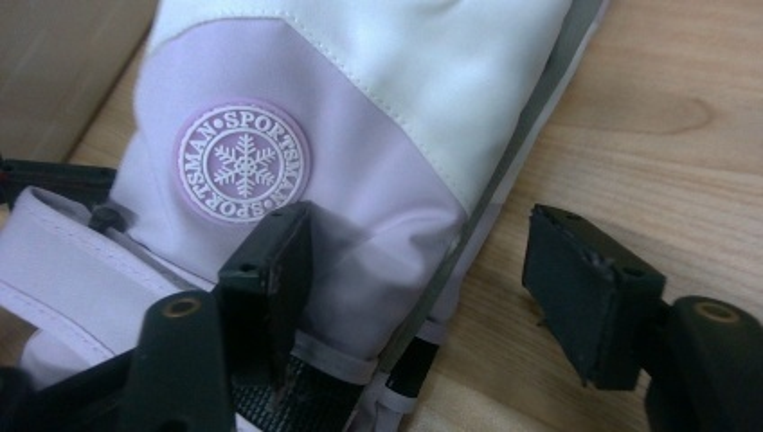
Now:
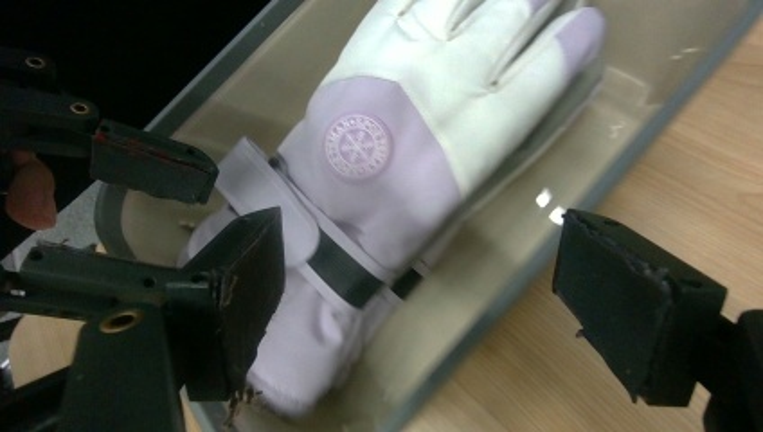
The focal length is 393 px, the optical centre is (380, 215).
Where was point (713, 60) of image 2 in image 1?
out of view
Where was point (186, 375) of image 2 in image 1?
on the gripper
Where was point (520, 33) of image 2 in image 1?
out of view
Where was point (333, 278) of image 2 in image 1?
out of view
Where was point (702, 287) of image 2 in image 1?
on the gripper
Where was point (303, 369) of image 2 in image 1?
out of view
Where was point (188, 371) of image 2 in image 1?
on the gripper
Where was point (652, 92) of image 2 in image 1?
out of view
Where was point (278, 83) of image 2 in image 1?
out of view
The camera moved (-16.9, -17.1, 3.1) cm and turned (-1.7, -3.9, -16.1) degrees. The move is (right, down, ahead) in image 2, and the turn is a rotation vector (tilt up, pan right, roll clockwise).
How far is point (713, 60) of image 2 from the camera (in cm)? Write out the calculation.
In image 1: out of view, so can't triangulate
Depth ≈ 12.8 cm
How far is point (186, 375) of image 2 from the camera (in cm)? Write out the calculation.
In image 1: it moves with the camera, so can't triangulate
Depth ≈ 7.0 cm
